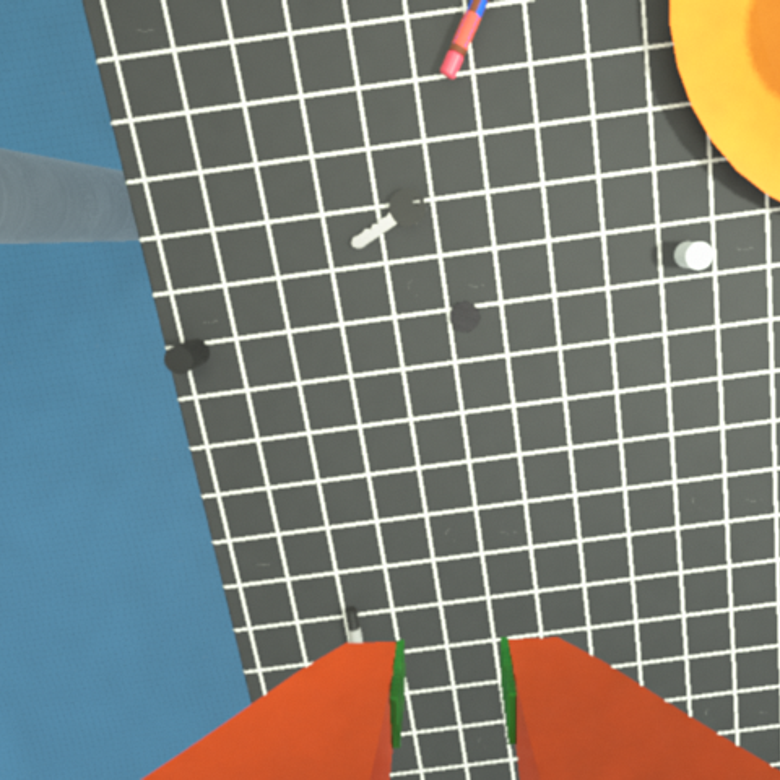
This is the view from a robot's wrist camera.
After going 58 cm forward, am I still short of the cap at (186, 356)? Answer yes or no.

No.

Along the tool's pointing axis, how far past the tip is the cap at (693, 255)? No need to be exact.

28 cm.

State the lateral offset of the coin at (463, 317) with respect to the gripper tips. No need to be exact.

Right 1 cm.

Can you confirm the cap at (186, 356) lies to the right of the end effector? Answer yes or no.

No.

